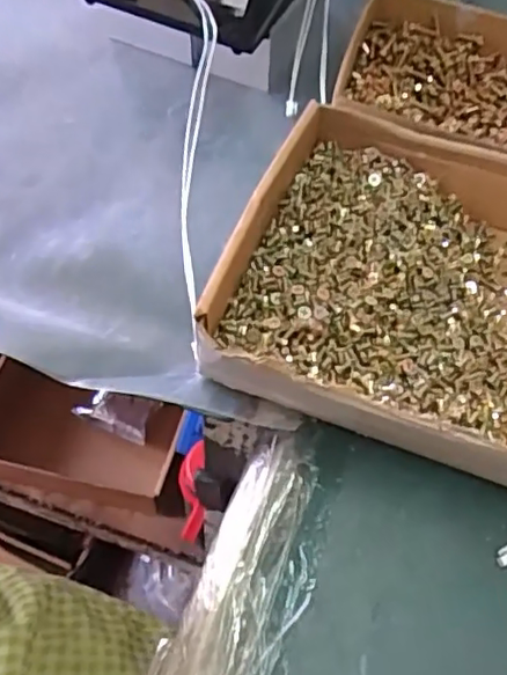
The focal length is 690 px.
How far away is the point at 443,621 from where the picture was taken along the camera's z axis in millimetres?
307

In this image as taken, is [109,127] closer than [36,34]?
Yes

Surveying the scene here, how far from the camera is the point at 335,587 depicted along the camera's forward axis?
0.31 metres

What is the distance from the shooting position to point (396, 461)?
343 millimetres

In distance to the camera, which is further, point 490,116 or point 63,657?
point 490,116

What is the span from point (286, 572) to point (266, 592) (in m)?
0.01

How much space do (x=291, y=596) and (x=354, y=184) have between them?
22.6 cm

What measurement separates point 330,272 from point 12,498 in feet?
1.75

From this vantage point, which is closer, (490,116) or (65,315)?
(65,315)

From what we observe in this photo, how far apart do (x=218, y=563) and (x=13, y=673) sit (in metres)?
0.15

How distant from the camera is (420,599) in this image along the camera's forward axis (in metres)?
0.31

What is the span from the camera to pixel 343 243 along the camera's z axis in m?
0.38

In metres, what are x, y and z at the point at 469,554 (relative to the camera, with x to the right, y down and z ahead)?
(0.103, 0.103, 0.322)

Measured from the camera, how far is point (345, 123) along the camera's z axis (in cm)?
40.8

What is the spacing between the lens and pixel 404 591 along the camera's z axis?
12.34 inches

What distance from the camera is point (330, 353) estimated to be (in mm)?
337

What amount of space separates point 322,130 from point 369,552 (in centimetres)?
24.2

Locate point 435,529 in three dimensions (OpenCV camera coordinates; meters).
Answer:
(0.088, 0.093, 0.327)

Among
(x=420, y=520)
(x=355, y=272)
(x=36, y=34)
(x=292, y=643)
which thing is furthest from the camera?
(x=36, y=34)

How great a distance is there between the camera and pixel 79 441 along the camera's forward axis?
0.78 m

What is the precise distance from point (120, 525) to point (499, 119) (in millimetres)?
549

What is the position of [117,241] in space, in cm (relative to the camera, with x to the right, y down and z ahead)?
(-8.2, -5.8, 42.3)

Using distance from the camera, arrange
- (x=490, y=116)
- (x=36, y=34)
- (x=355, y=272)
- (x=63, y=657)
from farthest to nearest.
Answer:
(x=36, y=34)
(x=490, y=116)
(x=63, y=657)
(x=355, y=272)
